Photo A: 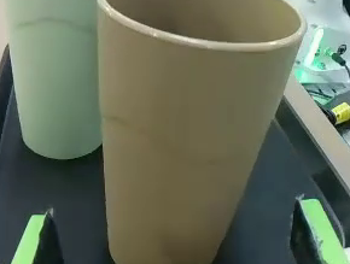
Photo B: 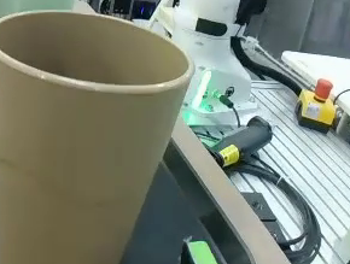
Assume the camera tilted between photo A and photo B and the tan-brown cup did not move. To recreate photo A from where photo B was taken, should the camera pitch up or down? Down
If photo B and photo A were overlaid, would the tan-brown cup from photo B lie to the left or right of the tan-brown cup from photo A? Left
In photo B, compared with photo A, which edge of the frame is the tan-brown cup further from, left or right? Right
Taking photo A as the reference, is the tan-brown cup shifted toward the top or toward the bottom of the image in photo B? Toward the bottom
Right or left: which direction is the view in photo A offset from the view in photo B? Left
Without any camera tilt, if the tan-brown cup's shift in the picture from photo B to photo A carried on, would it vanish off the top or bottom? Top
